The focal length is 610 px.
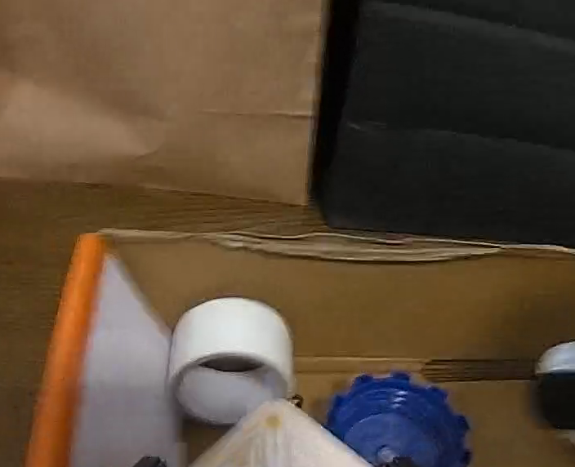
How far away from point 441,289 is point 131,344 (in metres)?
0.118

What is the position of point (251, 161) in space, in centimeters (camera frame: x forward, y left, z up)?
(33.8, 2.0, 4.0)

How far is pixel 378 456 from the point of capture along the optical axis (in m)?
0.198

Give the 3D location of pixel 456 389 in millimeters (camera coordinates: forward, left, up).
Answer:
(251, -74, -66)

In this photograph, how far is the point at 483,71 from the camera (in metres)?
0.295

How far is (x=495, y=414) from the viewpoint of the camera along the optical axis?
242 millimetres

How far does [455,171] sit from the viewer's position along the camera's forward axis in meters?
0.327

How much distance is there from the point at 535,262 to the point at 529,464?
0.083m

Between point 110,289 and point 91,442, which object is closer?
point 91,442

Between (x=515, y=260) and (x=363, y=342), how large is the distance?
6.9 cm

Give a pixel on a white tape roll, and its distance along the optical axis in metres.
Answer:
(229, 367), 0.209 metres

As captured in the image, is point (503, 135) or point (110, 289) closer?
point (110, 289)

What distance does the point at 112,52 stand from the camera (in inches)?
12.31

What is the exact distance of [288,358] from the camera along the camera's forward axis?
21.1 cm

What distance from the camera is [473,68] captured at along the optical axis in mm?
294

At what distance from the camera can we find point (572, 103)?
0.305m

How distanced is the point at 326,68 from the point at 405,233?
10.4 cm

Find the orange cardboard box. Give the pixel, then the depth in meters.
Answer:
(60, 380), 0.147 meters

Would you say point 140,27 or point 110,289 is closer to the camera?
point 110,289

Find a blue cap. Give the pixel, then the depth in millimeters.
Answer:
(401, 433), 205 millimeters

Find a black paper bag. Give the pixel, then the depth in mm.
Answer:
[551,5], 274 mm
